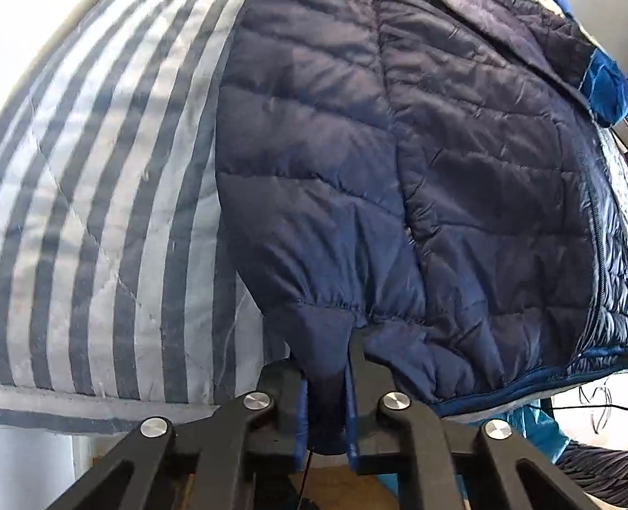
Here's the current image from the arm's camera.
depth of point (45, 295) ... 11.0 centimeters.
camera distance point (552, 115) minus point (191, 82) ... 5.5 centimeters.
point (60, 98) depth value ... 13.2 centimeters.
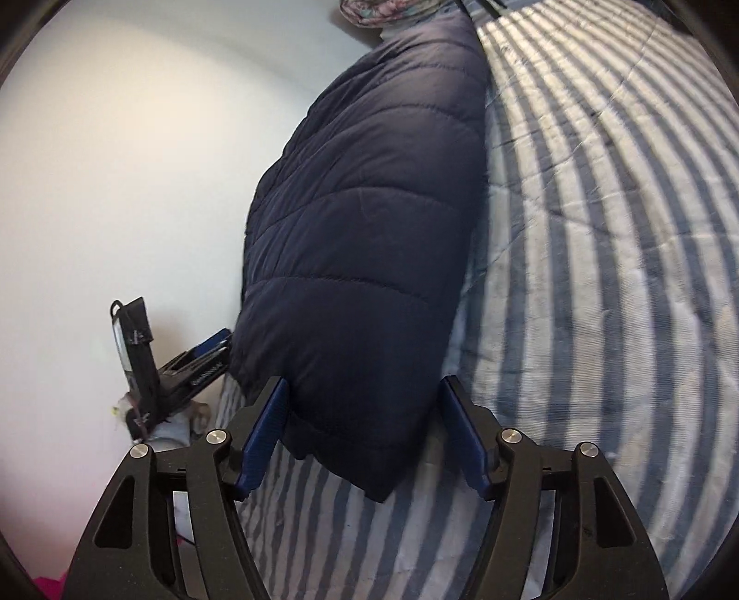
depth of point (163, 180) ... 34.3 centimeters.
camera distance point (183, 327) minus point (456, 366) ... 25.9 centimeters.
point (227, 139) depth value ... 41.7 centimeters.
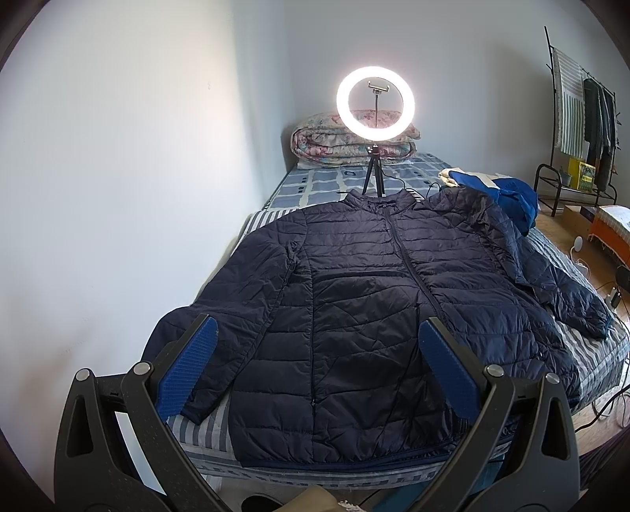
depth of point (481, 216) ... 51.6 centimeters.
camera distance point (478, 206) minus point (423, 274) ... 9.2 centimeters.
point (477, 292) depth value ... 35.8 centimeters.
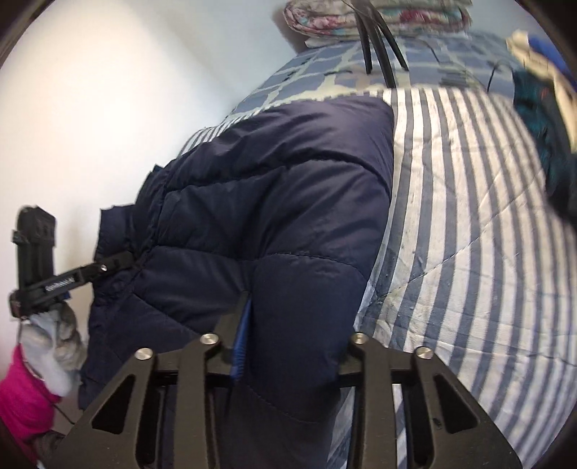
depth of point (403, 90) ... 27.2 centimeters.
camera distance point (170, 152) minus point (450, 217) ... 30.2 centimeters.
point (406, 165) depth value ... 19.3 centimeters.
